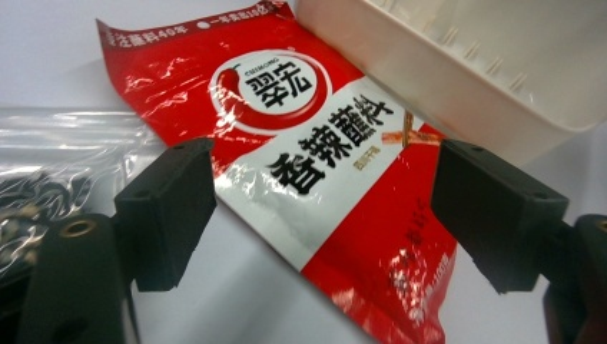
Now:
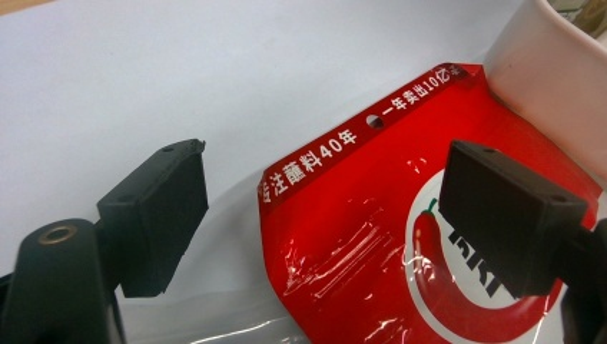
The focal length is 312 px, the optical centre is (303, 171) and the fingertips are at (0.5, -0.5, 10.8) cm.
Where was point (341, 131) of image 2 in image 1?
[176, 26]
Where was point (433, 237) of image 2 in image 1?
[233, 79]
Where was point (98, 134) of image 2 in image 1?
out of view
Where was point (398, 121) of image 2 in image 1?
[222, 27]
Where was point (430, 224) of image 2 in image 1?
[233, 74]
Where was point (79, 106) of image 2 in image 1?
out of view
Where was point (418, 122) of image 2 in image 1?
[238, 30]
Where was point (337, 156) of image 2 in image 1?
[171, 37]
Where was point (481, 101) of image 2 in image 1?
[289, 25]
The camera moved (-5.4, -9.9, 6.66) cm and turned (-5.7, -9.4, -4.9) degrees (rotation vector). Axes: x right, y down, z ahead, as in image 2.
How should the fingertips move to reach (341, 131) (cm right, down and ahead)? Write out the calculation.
Match in image 1: (176, 26)
Lens distortion: small
With the camera's turn undone = (176, 26) rotated by (5.7, 9.4, 4.9) degrees = (241, -14)
Shift in y = -14 - 131 = -145 px
Pixels from centre = -14 - 171 = -185 px
Depth = (focal length × move down - pixels from centre × move ahead) / shift = (312 × (-9.9) - (-185) × 6.66) / (-145) = (-3088.8 - (-1232.1)) / (-145) = -1856.7 / (-145) = 12.8 cm
Right of the camera = (x - centre x) × depth / focal length = (341 - 303) × 12.8 / 312 = 1.6 cm
Down from the camera = (y - centre y) × depth / focal length = (131 - 171) × 12.8 / 312 = -1.6 cm
Offset = (right, down, depth) - fingertips = (1.6, -1.6, 12.8) - (0.5, -0.5, 10.8) = (1.1, -1.1, 2.0) cm
Is that point where the fingertips would close? no
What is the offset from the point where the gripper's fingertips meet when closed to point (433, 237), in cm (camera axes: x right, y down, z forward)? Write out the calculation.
Match in image 1: (233, 79)
Lens distortion: small
With the camera's turn undone = (233, 79) rotated by (5.7, 9.4, 4.9) degrees = (293, 43)
Shift in y = 43 - 237 = -194 px
Pixels from centre = 43 - 171 = -128 px
Depth = (focal length × move down - pixels from centre × move ahead) / shift = (312 × (-9.9) - (-128) × 6.66) / (-194) = (-3088.8 - (-852.48)) / (-194) = -2236.32 / (-194) = 11.5 cm
Right of the camera = (x - centre x) × depth / focal length = (433 - 303) × 11.5 / 312 = 4.8 cm
Down from the camera = (y - centre y) × depth / focal length = (237 - 171) × 11.5 / 312 = 2.4 cm
Offset = (right, down, depth) - fingertips = (4.8, 2.4, 11.5) - (0.5, -0.5, 10.8) = (4.3, 2.9, 0.7) cm
Is that point where the fingertips would close? no
